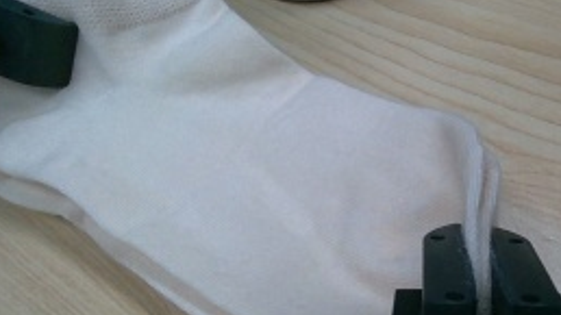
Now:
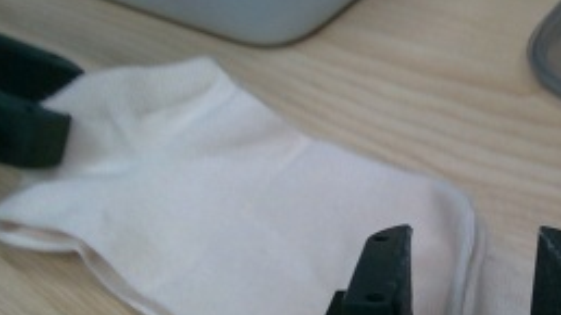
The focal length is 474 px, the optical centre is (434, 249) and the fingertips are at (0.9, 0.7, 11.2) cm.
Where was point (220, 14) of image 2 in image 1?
out of view
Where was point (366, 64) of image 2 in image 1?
[411, 23]
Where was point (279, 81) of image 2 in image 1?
[317, 39]
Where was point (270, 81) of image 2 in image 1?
[308, 39]
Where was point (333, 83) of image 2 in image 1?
[375, 43]
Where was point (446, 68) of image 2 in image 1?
[499, 31]
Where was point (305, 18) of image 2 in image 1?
out of view
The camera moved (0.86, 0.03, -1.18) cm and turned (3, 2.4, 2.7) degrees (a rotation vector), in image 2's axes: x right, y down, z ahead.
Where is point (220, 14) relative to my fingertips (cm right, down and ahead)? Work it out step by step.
Same point in image 1: out of view, so can't triangulate
Depth by eye ≈ 21.6 cm
Right of the camera = (x - centre x) · depth / focal length = (220 - 434) · 21.6 / 474 = -9.8 cm
Down from the camera = (y - centre y) · depth / focal length = (14 - 249) · 21.6 / 474 = -10.7 cm
Offset = (right, down, depth) - fingertips = (-9.8, -10.7, 21.6) - (0.9, 0.7, 11.2) = (-10.7, -11.4, 10.4) cm
Between the fingers? no
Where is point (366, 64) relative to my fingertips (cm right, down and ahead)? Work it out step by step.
Same point in image 1: (411, 23)
Lens distortion: small
Corrected for the turn = (411, 23) rotated by (-3, -2.4, -2.7) degrees = (382, 54)
Parallax in x = 382 - 366 = 16 px
Pixels from centre = 382 - 434 = -52 px
Depth = (focal length · move right - pixels from centre · move ahead) / parallax = (474 · 0.86 - (-52) · (-1.18)) / 16 = (407.64 - 61.36) / 16 = 346.28 / 16 = 21.6 cm
Right of the camera = (x - centre x) · depth / focal length = (366 - 434) · 21.6 / 474 = -3.1 cm
Down from the camera = (y - centre y) · depth / focal length = (64 - 249) · 21.6 / 474 = -8.4 cm
Offset = (right, down, depth) - fingertips = (-3.1, -8.4, 21.6) - (0.9, 0.7, 11.2) = (-4.0, -9.1, 10.4) cm
Between the fingers? no
